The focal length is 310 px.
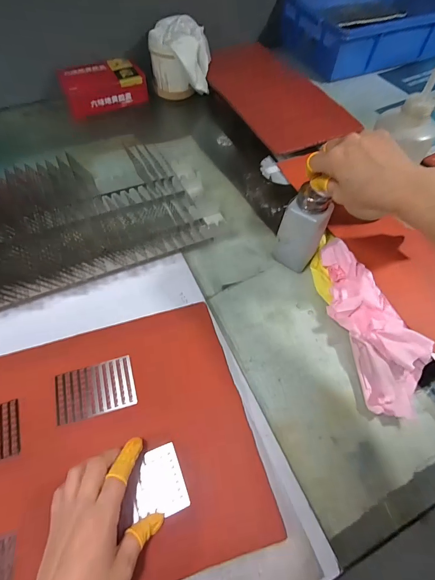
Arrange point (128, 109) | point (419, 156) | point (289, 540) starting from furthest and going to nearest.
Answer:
point (128, 109), point (419, 156), point (289, 540)

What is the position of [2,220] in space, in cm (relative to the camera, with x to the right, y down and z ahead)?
(-30.7, -10.0, 44.6)

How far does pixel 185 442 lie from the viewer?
334mm

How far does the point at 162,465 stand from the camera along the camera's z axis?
0.324 m

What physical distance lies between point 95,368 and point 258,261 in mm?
273

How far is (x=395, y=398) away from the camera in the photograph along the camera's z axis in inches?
14.49

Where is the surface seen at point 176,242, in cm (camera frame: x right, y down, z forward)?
(-5.7, -6.6, 43.6)

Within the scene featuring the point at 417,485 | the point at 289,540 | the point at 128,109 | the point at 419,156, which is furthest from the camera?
the point at 128,109

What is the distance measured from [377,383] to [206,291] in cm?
24.4

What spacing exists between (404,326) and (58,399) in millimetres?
418

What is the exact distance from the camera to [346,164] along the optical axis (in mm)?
295

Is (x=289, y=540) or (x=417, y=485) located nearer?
(x=289, y=540)

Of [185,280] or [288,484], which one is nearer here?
[288,484]

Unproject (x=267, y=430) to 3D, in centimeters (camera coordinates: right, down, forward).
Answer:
(5.6, 15.7, 35.2)

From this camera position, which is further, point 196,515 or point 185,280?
point 185,280

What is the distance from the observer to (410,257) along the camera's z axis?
441 millimetres

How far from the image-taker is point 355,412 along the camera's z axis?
1.215 feet

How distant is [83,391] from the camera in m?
0.360

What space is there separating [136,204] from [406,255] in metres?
0.401

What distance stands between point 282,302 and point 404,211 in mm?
201

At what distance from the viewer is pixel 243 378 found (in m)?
0.383

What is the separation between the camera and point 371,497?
0.327 meters

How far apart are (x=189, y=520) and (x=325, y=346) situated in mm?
249
